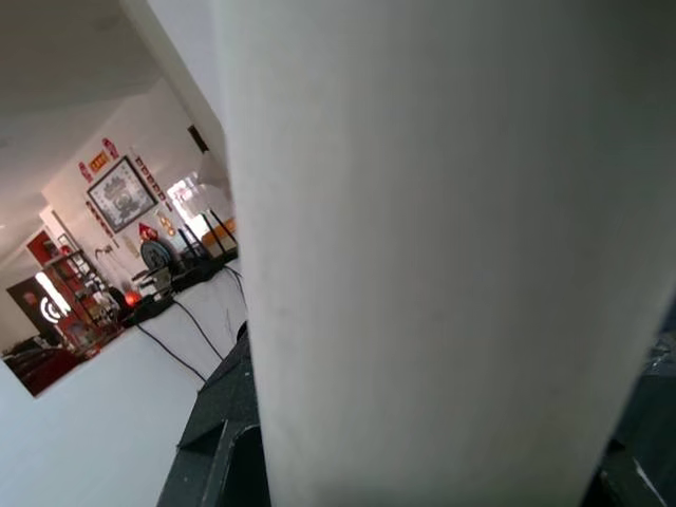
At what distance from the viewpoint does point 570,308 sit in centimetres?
5.1

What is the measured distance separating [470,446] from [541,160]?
3.8cm

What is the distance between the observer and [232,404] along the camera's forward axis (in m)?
0.068

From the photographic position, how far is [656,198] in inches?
1.85

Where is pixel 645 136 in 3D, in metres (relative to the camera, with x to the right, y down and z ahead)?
(0.032, -0.011, 0.045)

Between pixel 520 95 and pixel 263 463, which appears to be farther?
pixel 263 463

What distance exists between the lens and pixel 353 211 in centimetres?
5.0

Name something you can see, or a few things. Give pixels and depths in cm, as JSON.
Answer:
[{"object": "leg", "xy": [444, 254], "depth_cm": 5.0}]

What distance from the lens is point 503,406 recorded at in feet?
0.182

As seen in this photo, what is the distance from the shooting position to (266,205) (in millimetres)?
54

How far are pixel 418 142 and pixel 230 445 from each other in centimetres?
4.8

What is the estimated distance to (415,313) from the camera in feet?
0.171

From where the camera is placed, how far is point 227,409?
67mm

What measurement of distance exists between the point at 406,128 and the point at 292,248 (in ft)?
0.066

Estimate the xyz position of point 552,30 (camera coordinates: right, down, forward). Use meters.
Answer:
(0.021, -0.021, 0.042)
